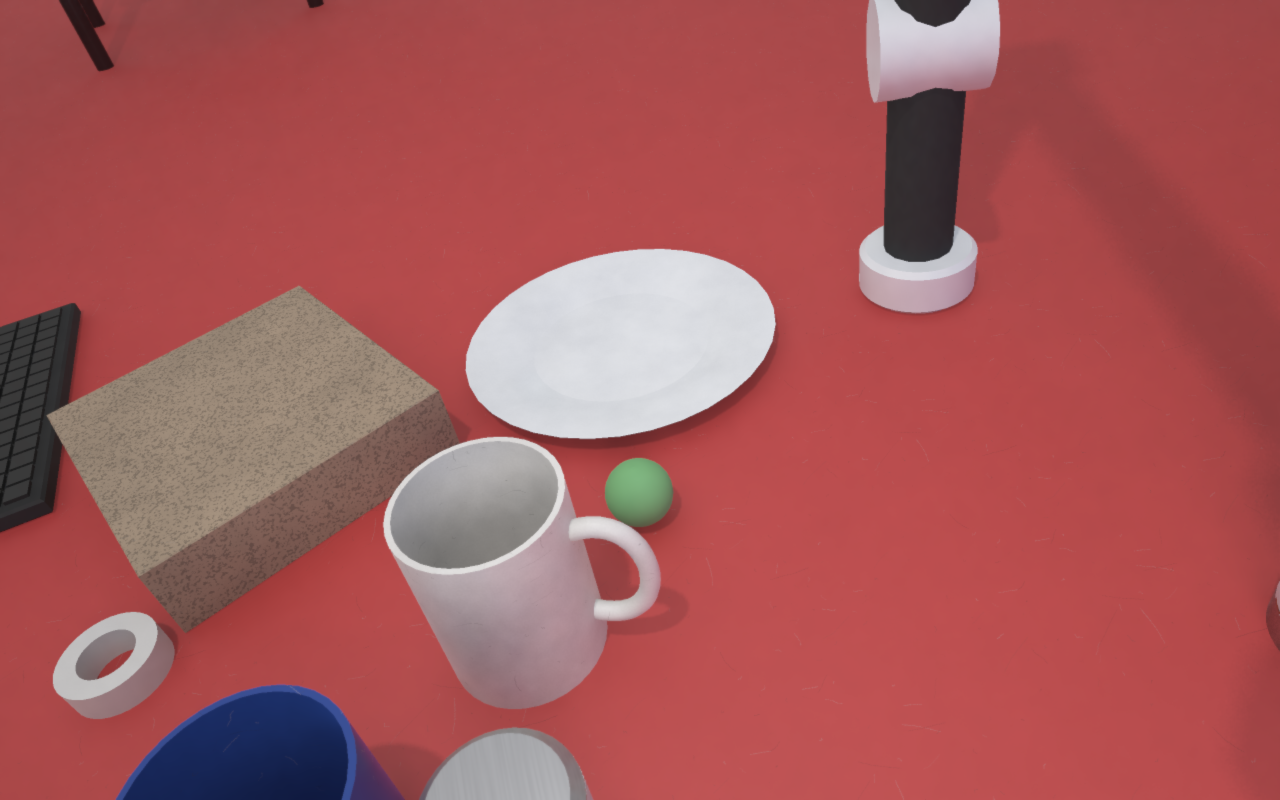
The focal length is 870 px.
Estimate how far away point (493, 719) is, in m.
0.428
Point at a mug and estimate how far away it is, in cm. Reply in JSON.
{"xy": [519, 598], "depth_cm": 38.0}
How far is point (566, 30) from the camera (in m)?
1.262
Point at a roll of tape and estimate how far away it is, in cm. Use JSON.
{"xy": [104, 650], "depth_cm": 49.0}
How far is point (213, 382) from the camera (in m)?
0.600
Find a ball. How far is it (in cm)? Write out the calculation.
Location: (638, 492)
Edges: (605, 492), (672, 492)
Apparent size = 672 − 605 = 67 px
Physical size ≈ 3.8 cm
Depth = focal length × physical size ÷ apparent size = 870 × 3.8 ÷ 67 = 49.3 cm
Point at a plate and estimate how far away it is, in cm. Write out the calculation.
Location: (620, 343)
Edges: (467, 374), (773, 313)
Apparent size = √((773 − 467)² + (374 − 313)²) = 312 px
Physical size ≈ 22.6 cm
Depth = focal length × physical size ÷ apparent size = 870 × 22.6 ÷ 312 = 63.0 cm
